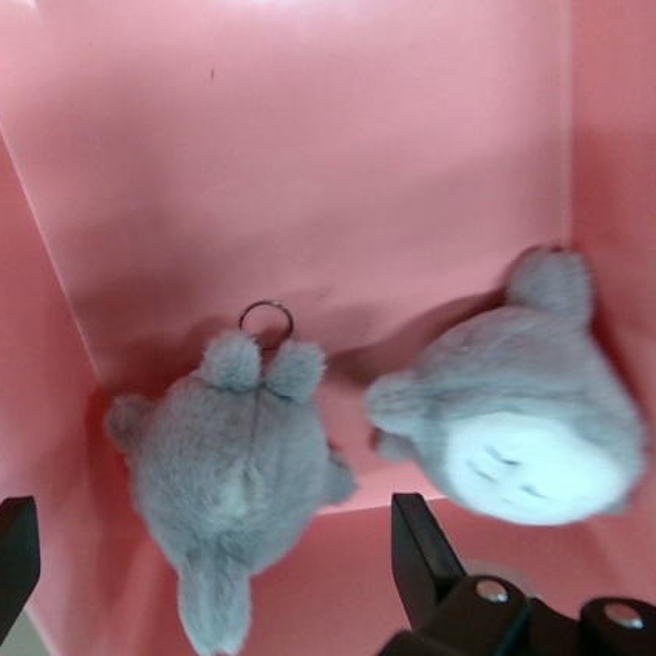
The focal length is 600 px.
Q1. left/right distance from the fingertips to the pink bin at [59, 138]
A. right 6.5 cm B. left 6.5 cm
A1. B

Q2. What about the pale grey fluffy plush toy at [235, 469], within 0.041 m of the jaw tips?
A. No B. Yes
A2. A

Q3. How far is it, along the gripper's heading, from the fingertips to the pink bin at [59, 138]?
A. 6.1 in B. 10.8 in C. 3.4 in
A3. C

